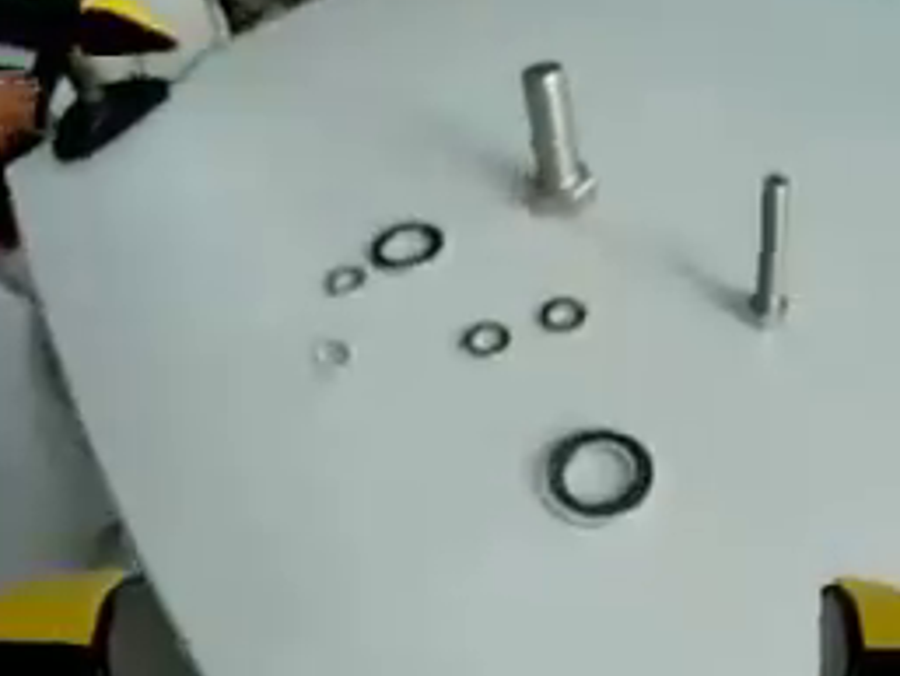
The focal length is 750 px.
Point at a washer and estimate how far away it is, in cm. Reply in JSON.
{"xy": [593, 513], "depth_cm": 21.2}
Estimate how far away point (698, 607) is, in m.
0.179
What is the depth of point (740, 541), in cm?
19.1
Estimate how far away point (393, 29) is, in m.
0.559
